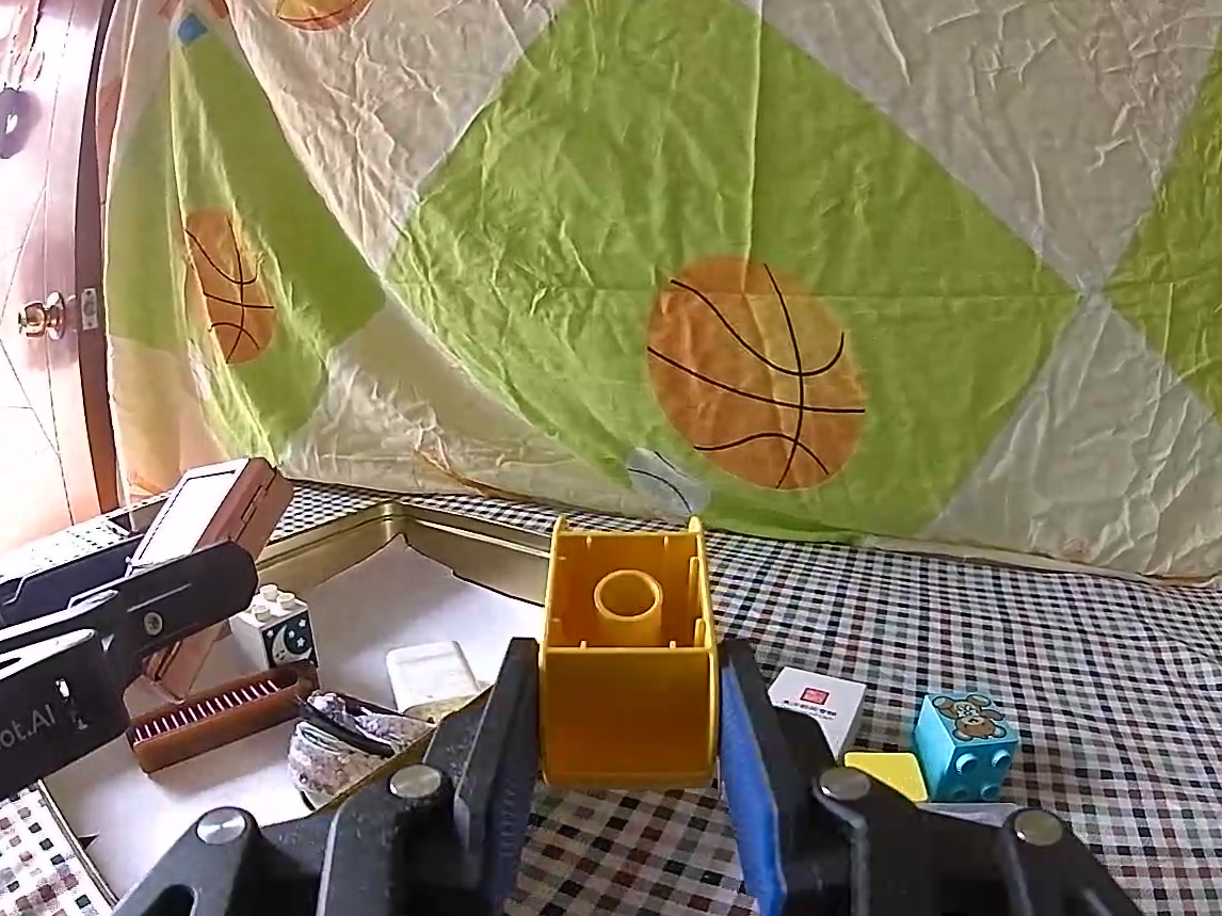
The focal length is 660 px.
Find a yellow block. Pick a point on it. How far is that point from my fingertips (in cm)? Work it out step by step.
Where the fingertips would meet: at (629, 668), depth ≈ 12.9 cm
Yellow block: at (628, 671), depth ≈ 11.0 cm
Ahead = object depth − fingertip depth = 11.0 − 12.9 = -1.9 cm
Right of the fingertips ≈ 0.0 cm
Down from the fingertips ≈ -0.5 cm
Distance = √(ahead² + right² + down²) = √((-1.9)² + 0.0² + (-0.5)²) = 2.0 cm
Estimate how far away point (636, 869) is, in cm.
20.0
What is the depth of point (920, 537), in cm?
44.6
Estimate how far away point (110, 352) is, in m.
0.59
